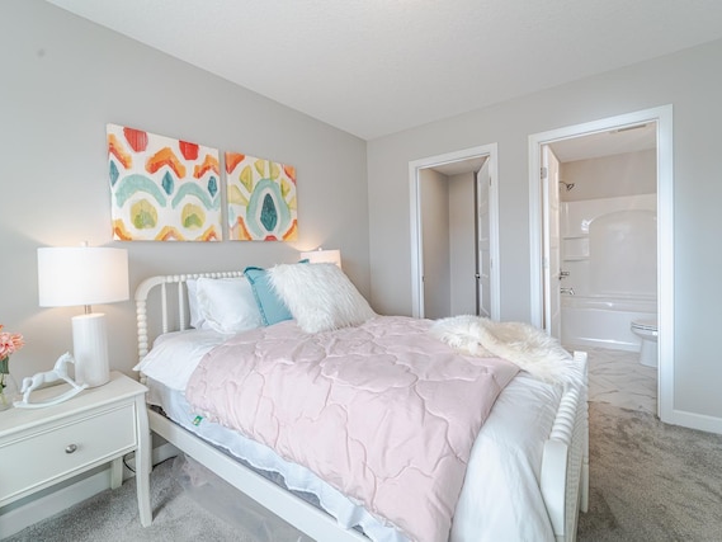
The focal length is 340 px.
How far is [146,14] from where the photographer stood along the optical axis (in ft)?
5.78

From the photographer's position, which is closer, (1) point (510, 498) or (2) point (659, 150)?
(1) point (510, 498)

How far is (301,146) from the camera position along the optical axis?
118 inches

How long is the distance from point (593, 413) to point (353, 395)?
7.68 ft

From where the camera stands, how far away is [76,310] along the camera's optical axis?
1757 millimetres

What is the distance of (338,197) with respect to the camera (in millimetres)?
3389

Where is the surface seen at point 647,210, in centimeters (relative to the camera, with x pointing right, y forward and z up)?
(363, 432, 77)

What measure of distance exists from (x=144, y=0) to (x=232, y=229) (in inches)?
51.2

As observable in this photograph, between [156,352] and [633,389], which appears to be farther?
[633,389]

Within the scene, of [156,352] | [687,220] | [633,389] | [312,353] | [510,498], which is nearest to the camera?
[510,498]

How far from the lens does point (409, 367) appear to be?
1.21m

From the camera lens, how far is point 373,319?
221cm

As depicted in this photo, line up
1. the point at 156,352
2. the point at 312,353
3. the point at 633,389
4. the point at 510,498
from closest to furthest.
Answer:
the point at 510,498, the point at 312,353, the point at 156,352, the point at 633,389

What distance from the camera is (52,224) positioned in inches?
65.4

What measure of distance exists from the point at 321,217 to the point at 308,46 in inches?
56.3

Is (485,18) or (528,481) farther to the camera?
(485,18)

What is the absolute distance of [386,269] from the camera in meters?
3.74

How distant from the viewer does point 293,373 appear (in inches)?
49.9

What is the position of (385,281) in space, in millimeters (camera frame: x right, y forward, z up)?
(263, 3753, -114)

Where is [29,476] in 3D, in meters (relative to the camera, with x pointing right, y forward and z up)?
(-1.20, 1.21, -0.75)

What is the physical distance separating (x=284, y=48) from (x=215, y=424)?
2145mm

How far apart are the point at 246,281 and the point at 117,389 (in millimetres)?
899

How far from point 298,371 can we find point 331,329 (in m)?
0.60
